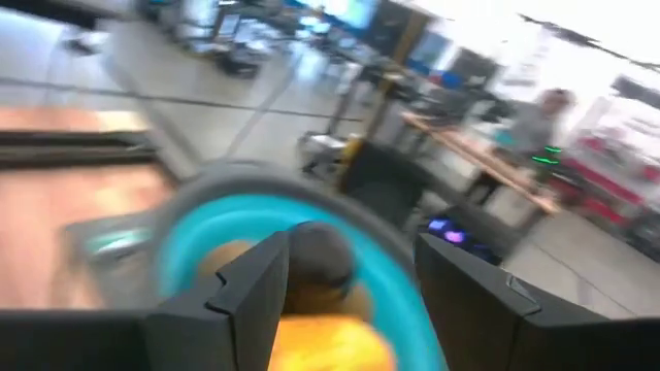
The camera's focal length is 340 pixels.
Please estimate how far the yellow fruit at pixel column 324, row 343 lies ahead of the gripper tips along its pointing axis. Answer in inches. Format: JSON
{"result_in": 2}
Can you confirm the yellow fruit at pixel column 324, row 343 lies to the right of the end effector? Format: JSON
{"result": false}
